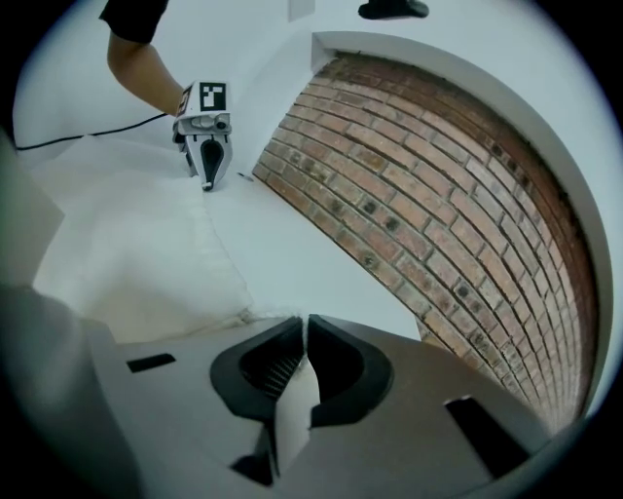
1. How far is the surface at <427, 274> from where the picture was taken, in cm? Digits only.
33.8
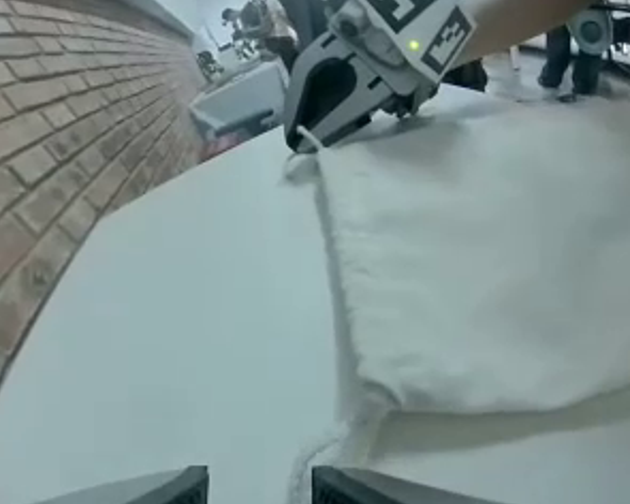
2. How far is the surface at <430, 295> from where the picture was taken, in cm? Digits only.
14.3
